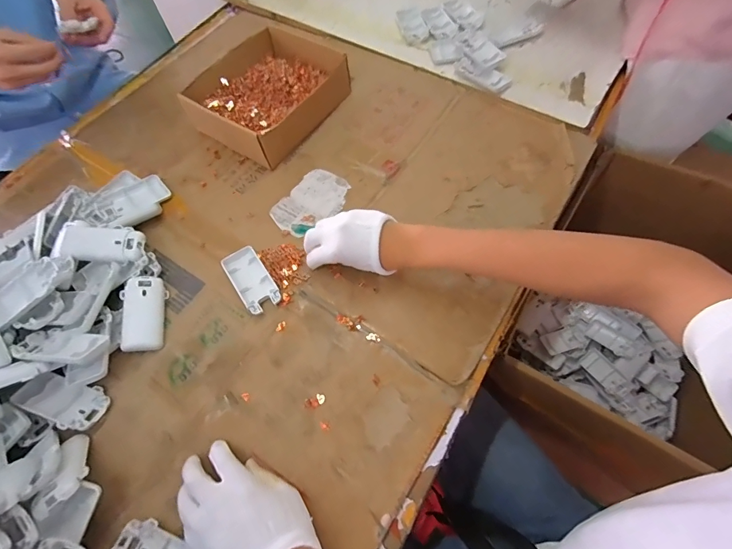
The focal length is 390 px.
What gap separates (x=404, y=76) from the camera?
669mm

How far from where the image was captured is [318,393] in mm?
449

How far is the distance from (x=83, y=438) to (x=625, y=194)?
0.934m

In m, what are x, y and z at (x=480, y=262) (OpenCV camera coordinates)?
(0.125, -0.013, 0.429)

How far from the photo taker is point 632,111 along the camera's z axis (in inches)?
27.10

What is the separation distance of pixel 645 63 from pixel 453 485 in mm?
728

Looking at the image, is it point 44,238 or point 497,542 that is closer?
point 497,542

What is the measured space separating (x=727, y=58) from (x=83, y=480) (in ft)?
3.235

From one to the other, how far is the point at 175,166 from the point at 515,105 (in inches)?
21.49

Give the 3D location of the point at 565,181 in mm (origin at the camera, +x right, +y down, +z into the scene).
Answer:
(286, -134, 565)

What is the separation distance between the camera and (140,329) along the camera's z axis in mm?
473

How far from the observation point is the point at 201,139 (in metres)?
0.637

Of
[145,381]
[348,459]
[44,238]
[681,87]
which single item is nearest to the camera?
[348,459]

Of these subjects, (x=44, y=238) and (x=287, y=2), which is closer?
(x=44, y=238)

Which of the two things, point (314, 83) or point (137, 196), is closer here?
point (137, 196)

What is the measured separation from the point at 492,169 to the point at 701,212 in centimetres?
40.3

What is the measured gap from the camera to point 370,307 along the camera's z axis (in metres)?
0.491

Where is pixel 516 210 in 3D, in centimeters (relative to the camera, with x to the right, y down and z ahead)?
(21.4, -9.1, 55.8)

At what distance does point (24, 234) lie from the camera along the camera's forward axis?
51.7 cm

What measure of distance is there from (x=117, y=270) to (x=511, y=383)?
588mm

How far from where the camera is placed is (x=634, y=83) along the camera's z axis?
657 mm

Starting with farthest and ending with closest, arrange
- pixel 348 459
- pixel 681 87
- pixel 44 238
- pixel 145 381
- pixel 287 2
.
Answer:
pixel 287 2
pixel 681 87
pixel 44 238
pixel 145 381
pixel 348 459

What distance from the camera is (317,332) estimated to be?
48.2 cm
